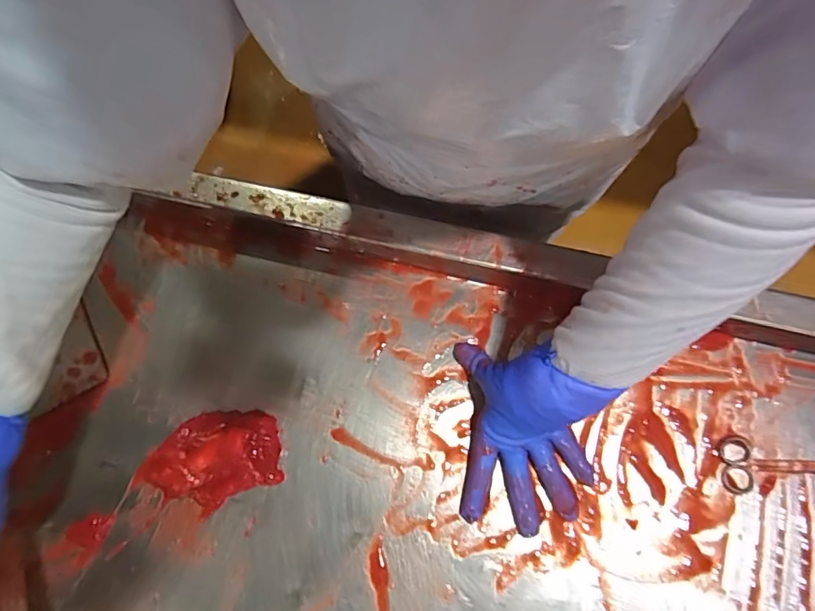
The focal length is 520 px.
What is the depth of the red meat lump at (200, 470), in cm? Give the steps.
Endpoints: (138, 483), (276, 419)
Real size ≈ 14.5 cm
Size in the image = sqrt((276 - 138)^2 + (483 - 419)^2) = 152 px
Depth = focal length * real size / size in the image = 520 * 14.5 / 152 = 49.6 cm
